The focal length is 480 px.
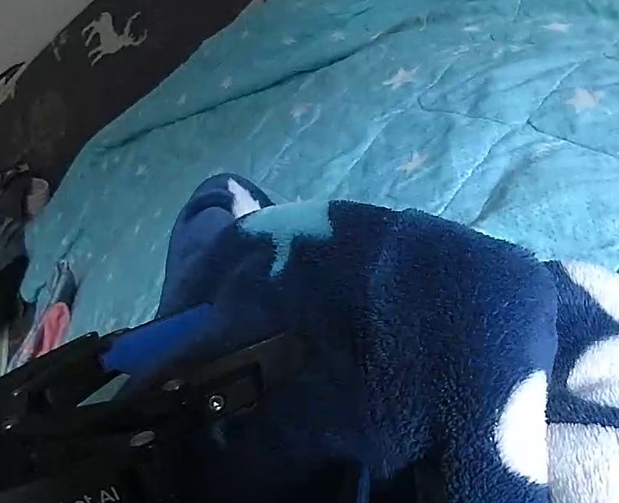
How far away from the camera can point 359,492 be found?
0.094m

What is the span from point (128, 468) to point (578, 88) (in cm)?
26.1

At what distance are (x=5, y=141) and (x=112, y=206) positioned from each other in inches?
30.77

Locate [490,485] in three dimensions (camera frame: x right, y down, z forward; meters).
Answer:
(0.039, 0.051, 0.093)

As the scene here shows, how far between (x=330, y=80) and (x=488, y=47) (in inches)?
6.42

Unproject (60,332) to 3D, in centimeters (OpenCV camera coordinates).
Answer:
(-31.8, 8.4, 55.3)

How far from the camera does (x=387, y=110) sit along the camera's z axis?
0.322 m

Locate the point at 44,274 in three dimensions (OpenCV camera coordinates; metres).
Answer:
(-0.649, 0.022, 1.061)

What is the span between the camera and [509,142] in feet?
0.721

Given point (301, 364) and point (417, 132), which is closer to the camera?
point (301, 364)

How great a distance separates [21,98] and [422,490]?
1602 millimetres

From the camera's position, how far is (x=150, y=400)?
11.5 cm

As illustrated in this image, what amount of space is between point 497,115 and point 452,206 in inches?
2.70

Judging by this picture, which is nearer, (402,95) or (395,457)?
(395,457)

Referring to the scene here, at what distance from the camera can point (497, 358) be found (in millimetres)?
106

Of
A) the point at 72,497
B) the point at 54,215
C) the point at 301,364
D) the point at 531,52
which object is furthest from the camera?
the point at 54,215

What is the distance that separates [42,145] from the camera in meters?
1.251

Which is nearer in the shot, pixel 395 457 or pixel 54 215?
pixel 395 457

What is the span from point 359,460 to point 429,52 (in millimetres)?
329

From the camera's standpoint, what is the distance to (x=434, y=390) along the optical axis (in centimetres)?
10.8

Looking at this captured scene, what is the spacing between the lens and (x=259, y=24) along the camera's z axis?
75.9 cm

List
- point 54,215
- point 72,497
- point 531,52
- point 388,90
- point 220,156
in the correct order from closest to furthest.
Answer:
point 72,497 → point 531,52 → point 388,90 → point 220,156 → point 54,215

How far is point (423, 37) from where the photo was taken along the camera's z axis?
0.383 m
